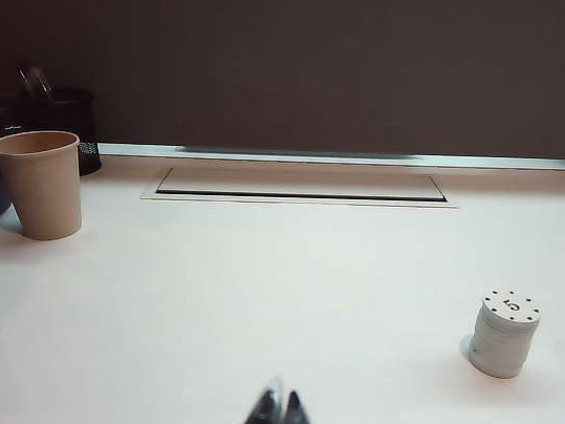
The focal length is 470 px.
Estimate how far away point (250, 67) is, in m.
0.65
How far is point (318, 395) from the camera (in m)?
0.32
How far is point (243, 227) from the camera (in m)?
0.53
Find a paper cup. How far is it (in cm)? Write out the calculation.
Pixel: (41, 184)
Opposite edges: (38, 131), (38, 239)
Size in the image = 239 - 131 = 108 px
True size ~ 11.1 cm
Depth = focal length * true size / size in the image = 470 * 11.1 / 108 = 48.3 cm
